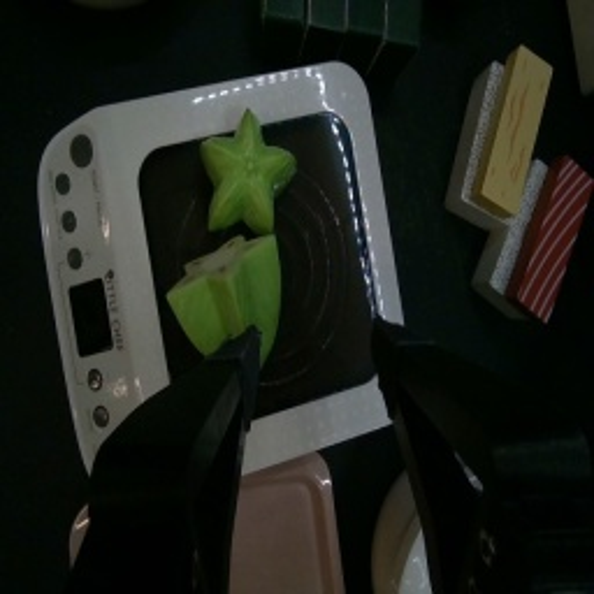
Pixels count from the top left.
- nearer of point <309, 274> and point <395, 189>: point <309, 274>
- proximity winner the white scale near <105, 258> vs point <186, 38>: the white scale near <105, 258>
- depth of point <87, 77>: 21.1cm
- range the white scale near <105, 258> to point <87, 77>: 8.8cm
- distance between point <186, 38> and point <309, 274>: 13.3cm
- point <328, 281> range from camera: 20.2cm
